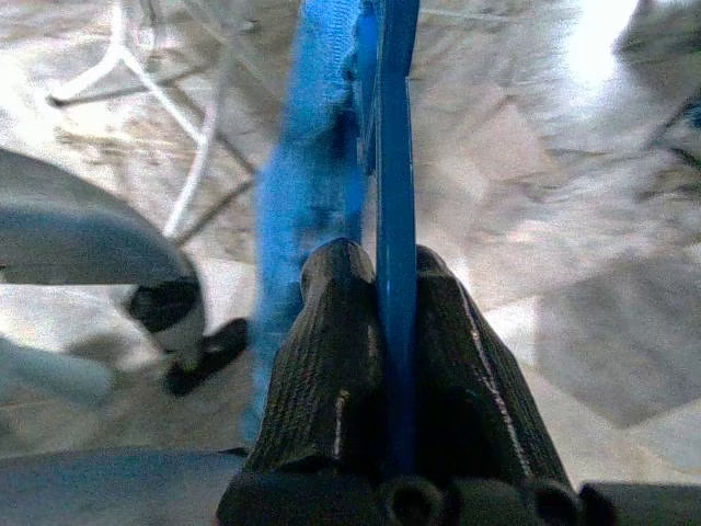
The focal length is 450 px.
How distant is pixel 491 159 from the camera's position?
1.087m

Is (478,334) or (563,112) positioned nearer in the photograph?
(478,334)

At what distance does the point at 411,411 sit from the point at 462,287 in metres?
0.022

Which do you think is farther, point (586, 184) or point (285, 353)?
point (586, 184)

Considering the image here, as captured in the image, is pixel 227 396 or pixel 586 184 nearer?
pixel 227 396

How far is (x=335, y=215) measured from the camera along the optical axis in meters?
0.131

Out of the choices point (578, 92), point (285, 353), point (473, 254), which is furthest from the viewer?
point (578, 92)

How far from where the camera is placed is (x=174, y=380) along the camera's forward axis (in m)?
0.795

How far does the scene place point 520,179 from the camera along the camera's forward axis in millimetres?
1065

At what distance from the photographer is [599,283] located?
95.9cm

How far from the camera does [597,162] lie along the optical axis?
1.097 meters

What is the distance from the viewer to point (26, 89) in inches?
43.93

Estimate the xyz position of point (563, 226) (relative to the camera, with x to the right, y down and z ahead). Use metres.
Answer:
(0.490, -0.074, 1.014)

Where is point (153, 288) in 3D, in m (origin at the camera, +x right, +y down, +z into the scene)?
(-0.223, 0.034, 0.502)

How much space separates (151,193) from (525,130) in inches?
36.28

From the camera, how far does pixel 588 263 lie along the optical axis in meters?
0.978

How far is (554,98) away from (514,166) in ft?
0.900

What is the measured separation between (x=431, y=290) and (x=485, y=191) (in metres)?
1.036

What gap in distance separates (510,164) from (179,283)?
2.803ft

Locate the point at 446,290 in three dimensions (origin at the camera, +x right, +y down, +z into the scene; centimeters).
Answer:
(1.5, 0.5, 7.0)

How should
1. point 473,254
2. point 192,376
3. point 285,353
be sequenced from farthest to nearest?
point 473,254, point 192,376, point 285,353

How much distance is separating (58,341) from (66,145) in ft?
1.580

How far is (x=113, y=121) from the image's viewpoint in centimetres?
107.4
